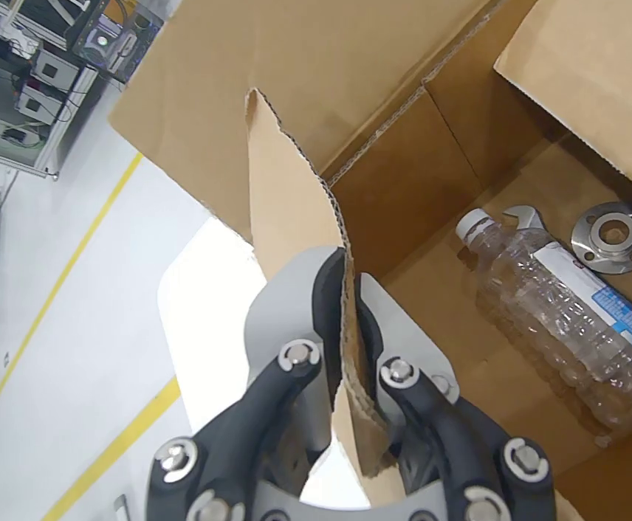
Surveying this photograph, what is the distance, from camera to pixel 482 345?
0.292 meters

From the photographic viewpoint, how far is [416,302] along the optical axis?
337 mm

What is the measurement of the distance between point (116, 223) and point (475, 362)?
241.0cm

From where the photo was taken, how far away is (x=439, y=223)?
32.7cm

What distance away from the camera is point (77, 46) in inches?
91.11

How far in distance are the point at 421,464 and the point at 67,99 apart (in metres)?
3.530

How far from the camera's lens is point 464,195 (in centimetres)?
31.0

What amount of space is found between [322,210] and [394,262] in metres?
0.229

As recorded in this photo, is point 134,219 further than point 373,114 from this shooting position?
Yes

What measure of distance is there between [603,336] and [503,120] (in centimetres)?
16.8

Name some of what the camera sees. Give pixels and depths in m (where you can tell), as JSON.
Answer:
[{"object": "wrench", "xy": [524, 218], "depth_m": 0.272}, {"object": "metal flange", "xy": [613, 235], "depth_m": 0.244}, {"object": "clear plastic bottle", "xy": [574, 322]}]

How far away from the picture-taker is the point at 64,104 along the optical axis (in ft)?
9.214

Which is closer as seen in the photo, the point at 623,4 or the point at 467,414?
the point at 467,414

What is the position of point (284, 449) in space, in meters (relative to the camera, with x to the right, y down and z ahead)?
(-0.007, 0.044, 0.080)

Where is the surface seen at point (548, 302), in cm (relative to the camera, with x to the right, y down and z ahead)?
(16.5, 3.0, 23.3)

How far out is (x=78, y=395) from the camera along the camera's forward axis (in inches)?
85.10

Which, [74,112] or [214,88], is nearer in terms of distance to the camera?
[214,88]

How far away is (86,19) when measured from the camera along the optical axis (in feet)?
7.336
